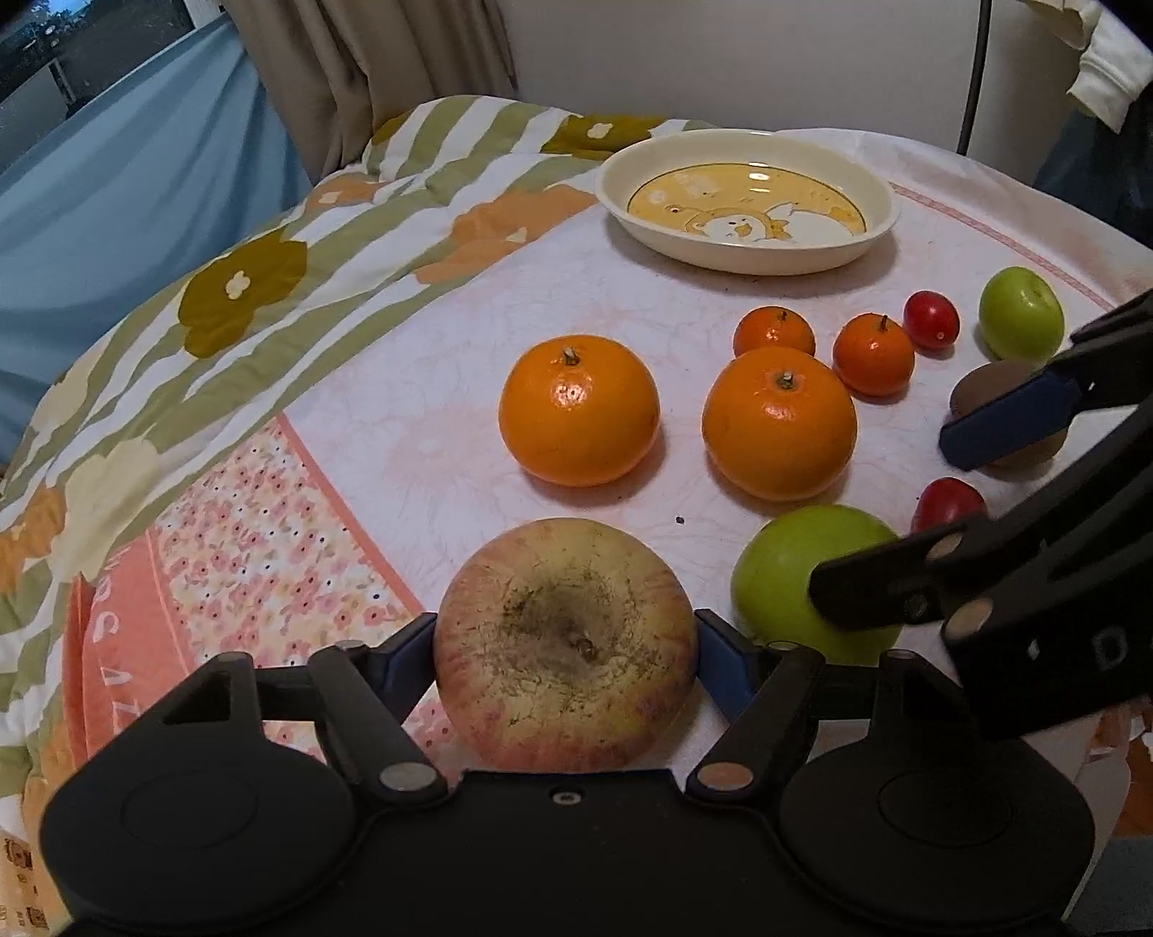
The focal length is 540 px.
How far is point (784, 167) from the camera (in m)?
0.332
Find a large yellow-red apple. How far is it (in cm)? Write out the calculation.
Position in the image: (566, 632)
Edges: (434, 645), (696, 645)
Apparent span = 696 - 434 = 262 px
Physical span ≈ 6.4 cm
Distance = focal length × physical span / apparent span = 540 × 6.4 / 262 = 13.2 cm
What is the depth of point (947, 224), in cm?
28.8
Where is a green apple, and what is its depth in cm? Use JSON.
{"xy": [775, 567], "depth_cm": 14.3}
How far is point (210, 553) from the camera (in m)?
0.234
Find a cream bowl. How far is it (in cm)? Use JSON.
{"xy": [638, 163], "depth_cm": 33.5}
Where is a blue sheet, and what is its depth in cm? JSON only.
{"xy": [181, 157], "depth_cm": 85.0}
